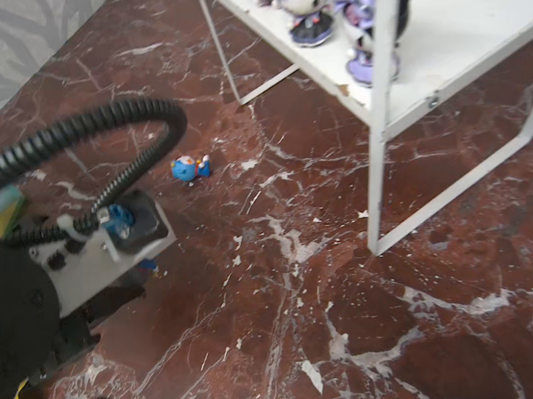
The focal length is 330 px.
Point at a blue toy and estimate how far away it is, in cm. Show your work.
Location: (185, 167)
Endpoints: (172, 170), (208, 166)
Size in the image = sqrt((208 - 172)**2 + (170 - 166)**2) = 36 px
Real size ~ 4.5 cm
Distance = focal length * real size / size in the image = 330 * 4.5 / 36 = 41.2 cm
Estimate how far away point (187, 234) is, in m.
0.391
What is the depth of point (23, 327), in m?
0.144
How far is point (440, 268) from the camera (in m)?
0.309
